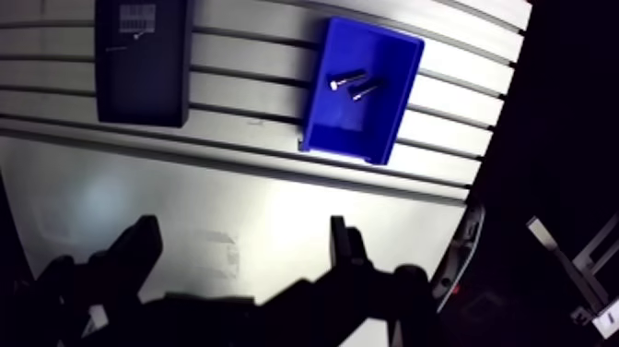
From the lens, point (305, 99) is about 43.8 cm away.
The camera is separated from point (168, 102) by 42.7 cm.
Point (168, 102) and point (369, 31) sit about 27.0 cm from each other.
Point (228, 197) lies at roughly 49.1 cm from the camera.
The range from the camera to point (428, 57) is 41.1 cm.
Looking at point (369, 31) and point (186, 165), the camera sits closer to point (369, 31).
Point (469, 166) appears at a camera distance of 49.1 cm.
